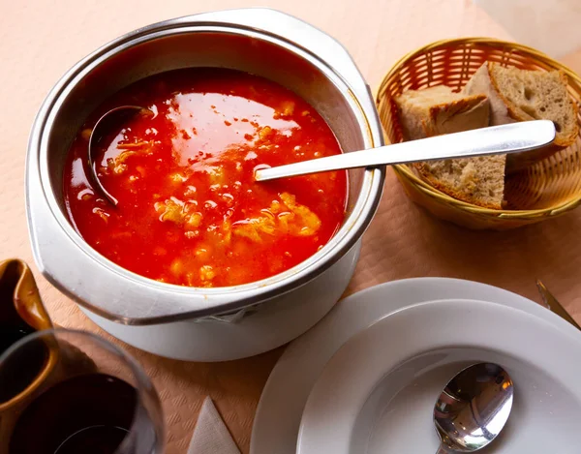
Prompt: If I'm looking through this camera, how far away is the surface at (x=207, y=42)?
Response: 59.1 centimeters

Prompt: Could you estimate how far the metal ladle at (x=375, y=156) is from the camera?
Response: 52.3 centimeters

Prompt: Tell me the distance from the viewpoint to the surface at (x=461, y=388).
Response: 54.0 centimeters

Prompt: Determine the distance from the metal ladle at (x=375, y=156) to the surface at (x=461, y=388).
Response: 15.5 centimeters

